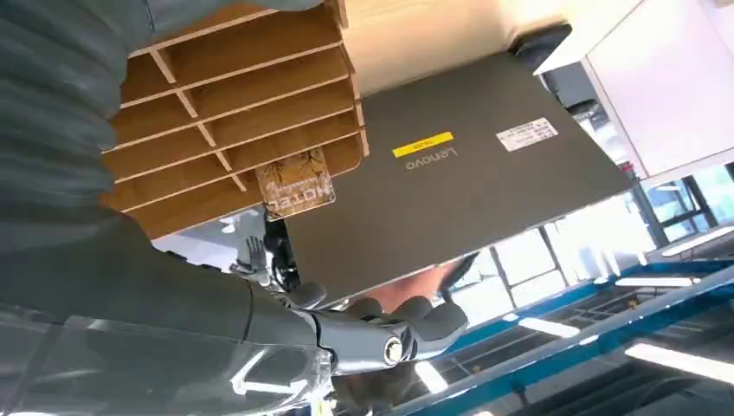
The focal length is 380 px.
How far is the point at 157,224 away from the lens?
0.300m

